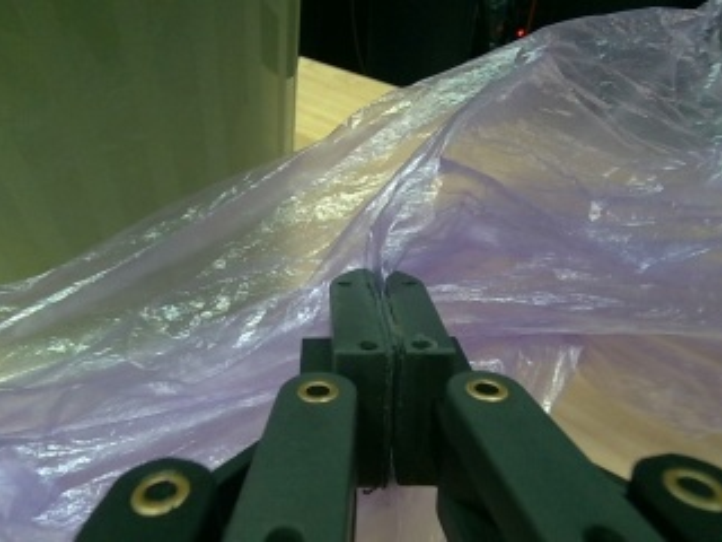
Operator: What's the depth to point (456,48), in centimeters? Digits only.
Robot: 147.4
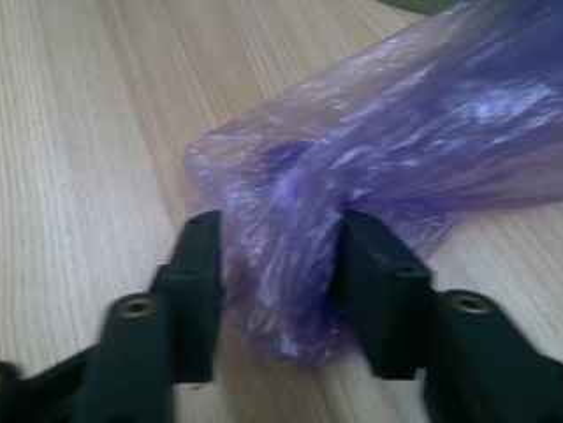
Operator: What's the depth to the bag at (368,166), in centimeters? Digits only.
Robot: 10.1
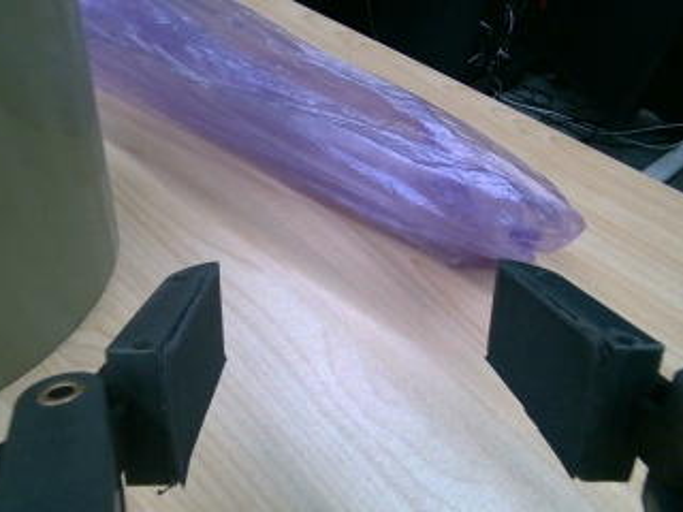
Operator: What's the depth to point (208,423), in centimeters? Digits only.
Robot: 15.9
